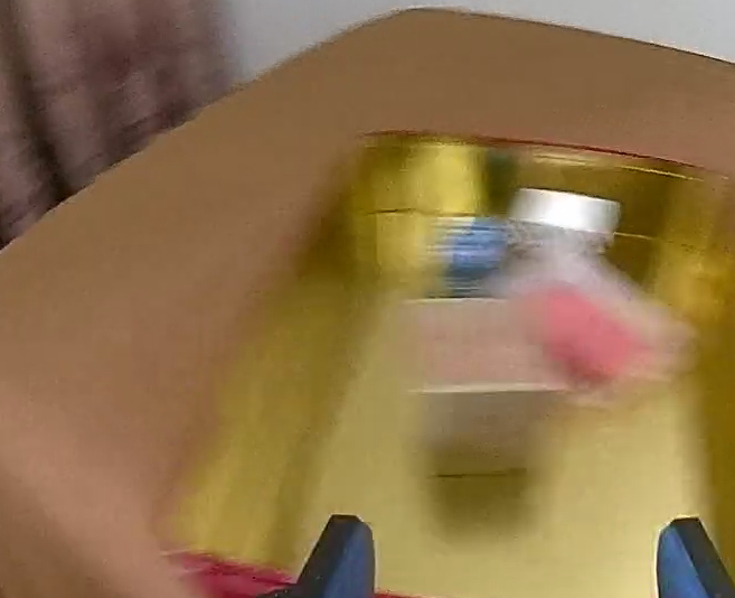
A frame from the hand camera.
Find the depth of pixel (647, 234).
Answer:
34.7 centimeters
In terms of distance from the camera, by what margin does pixel (77, 319) exceed pixel (453, 364)?
Answer:
13.4 centimeters
What's the distance to pixel (188, 475) from the camera position?
Answer:
27.7 centimeters
What's the camera depth reading for pixel (197, 265)?
Answer:
38.8 centimeters
Depth estimate for pixel (563, 241), please.
Answer:
31.8 centimeters
Give me the range from the camera to pixel (594, 184).
Answer:
34.4 centimeters
Measure pixel (453, 364) to pixel (594, 184), straight line.
Answer:
16.6 centimeters
